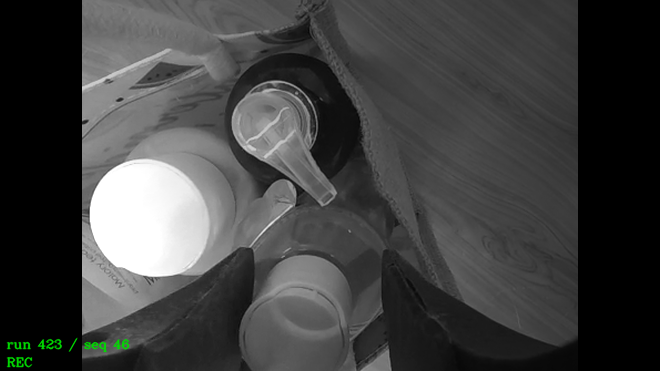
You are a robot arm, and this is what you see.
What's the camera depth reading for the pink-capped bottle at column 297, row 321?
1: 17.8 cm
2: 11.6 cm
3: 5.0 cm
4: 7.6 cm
2
